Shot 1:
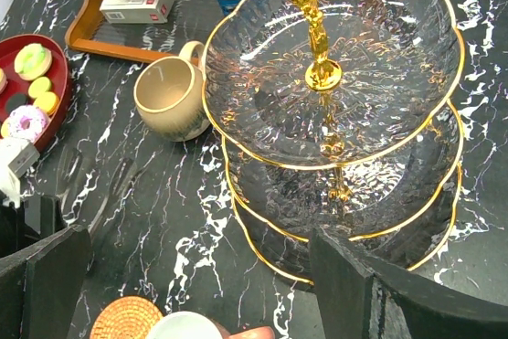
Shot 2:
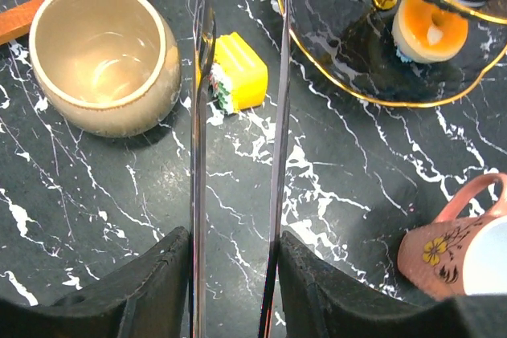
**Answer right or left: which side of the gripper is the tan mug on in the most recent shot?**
right

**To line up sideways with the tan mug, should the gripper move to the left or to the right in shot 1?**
left

